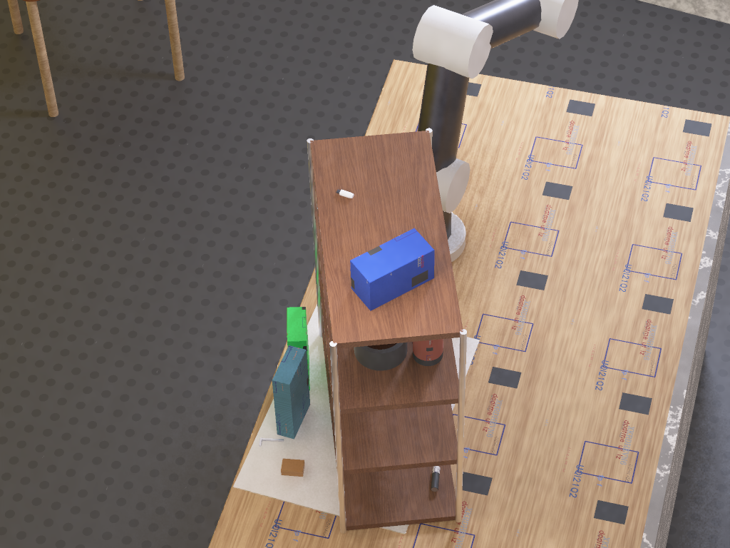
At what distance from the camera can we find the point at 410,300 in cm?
321.3

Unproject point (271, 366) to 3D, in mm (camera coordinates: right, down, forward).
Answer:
(-236, 235, 4895)

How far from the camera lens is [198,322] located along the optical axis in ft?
16.39

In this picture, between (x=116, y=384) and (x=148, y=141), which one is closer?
(x=116, y=384)

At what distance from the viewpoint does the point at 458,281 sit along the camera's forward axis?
3972mm

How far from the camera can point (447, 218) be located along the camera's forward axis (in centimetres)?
394.7

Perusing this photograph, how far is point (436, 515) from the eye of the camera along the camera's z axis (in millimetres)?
3579

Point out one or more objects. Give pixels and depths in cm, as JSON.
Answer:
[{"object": "box", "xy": [392, 269], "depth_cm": 316.2}, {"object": "block", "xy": [292, 467], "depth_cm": 365.2}]

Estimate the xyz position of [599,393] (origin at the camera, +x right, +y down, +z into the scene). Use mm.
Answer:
(461, 234, 3776)

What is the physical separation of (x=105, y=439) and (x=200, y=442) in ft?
0.78

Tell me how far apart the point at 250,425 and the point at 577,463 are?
1303 millimetres

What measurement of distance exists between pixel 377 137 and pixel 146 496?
1.52 metres

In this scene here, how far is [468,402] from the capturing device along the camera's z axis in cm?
376.8

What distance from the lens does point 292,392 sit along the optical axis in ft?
11.87

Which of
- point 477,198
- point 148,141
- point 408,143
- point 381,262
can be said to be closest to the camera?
point 381,262

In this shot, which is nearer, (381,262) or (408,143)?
(381,262)

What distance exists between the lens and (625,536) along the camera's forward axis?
11.681ft

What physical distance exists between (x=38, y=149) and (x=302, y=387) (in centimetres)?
199.4
